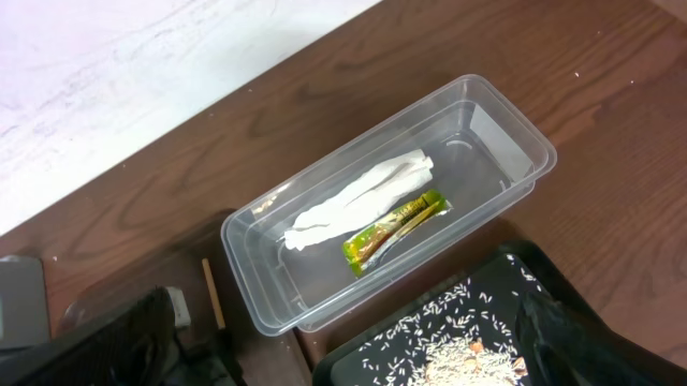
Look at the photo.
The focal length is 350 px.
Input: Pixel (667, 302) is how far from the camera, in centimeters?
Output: 34.3 centimeters
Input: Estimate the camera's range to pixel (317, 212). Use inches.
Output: 16.5 inches
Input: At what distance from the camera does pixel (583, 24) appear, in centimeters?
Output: 47.1 centimeters
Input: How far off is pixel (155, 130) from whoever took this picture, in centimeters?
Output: 54.1 centimeters
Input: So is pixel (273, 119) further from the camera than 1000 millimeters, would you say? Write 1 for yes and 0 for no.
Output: 0
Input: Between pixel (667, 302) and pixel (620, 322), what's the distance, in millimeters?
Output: 48 millimeters
